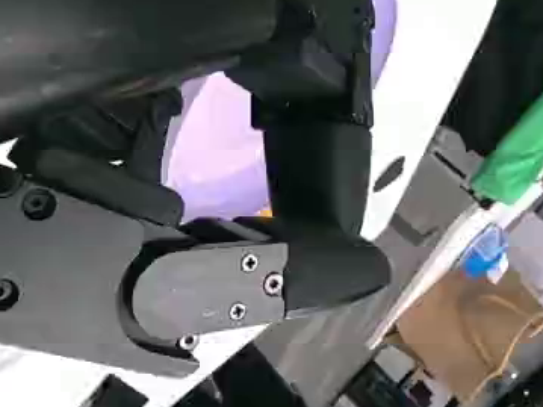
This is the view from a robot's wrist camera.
Question: From this vantage point, how far off is the plate at (217, 136)?
Answer: 385mm

Question: How far from the surface at (416, 332) is the plate at (217, 136)?
Answer: 1106mm

Question: Find the real distance, not the image one, between the surface at (434, 100) and the surface at (481, 170).
Answer: 299mm

Question: Less than 2000mm between the lens and the surface at (437, 182)? Yes or no?
Answer: Yes

Question: The surface at (437, 182) to the surface at (412, 153), how far?
Answer: 316mm

